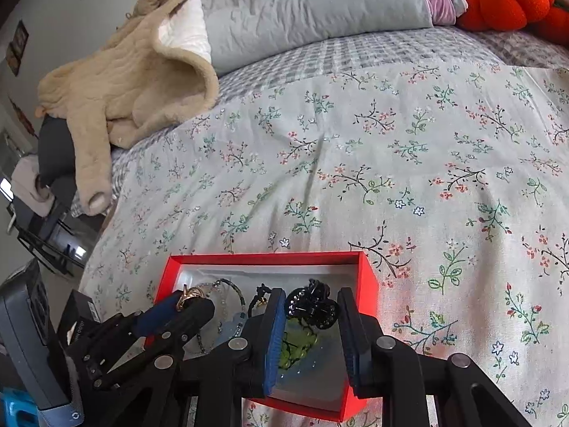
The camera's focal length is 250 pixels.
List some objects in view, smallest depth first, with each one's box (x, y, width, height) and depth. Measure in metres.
blue plastic object: [263, 291, 23, 105]; 0.076 m
red box: [155, 251, 224, 171]; 0.137 m
blue plastic object: [212, 312, 35, 37]; 0.162 m
beaded bracelet: [176, 278, 70, 77]; 0.197 m

